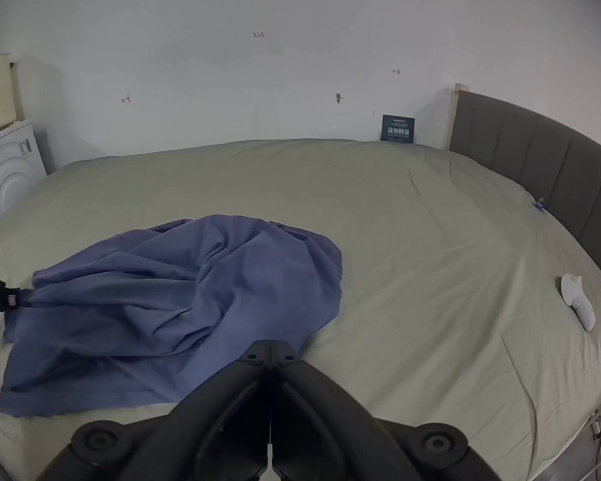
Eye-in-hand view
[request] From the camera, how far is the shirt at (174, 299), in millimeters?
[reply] Around 244 millimeters
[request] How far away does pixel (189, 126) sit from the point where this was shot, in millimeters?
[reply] Around 940 millimeters
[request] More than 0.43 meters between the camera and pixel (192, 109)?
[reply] Yes
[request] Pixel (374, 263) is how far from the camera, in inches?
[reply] Around 14.6 inches
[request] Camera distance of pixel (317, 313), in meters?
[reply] Around 0.257 meters
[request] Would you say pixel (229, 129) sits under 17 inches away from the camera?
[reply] No
